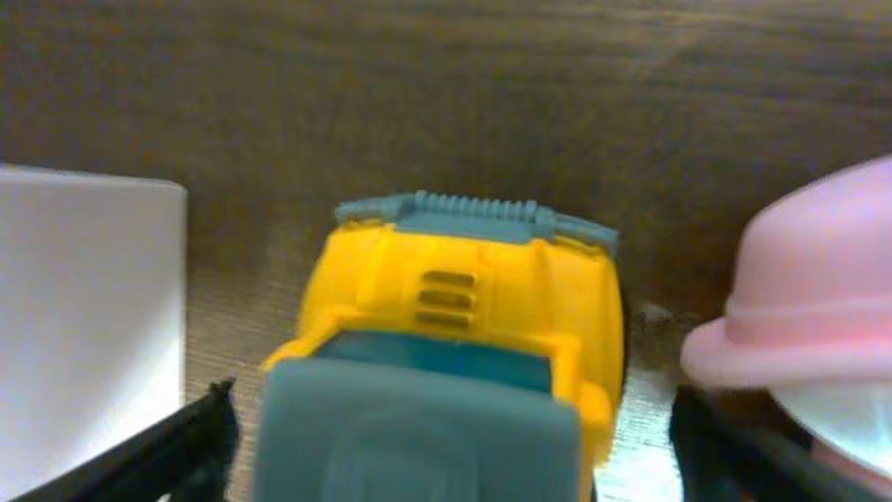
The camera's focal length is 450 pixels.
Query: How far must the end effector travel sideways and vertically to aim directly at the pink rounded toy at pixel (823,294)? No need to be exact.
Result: right: 2 inches / up: 1 inch
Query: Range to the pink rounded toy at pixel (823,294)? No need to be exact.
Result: 3 inches
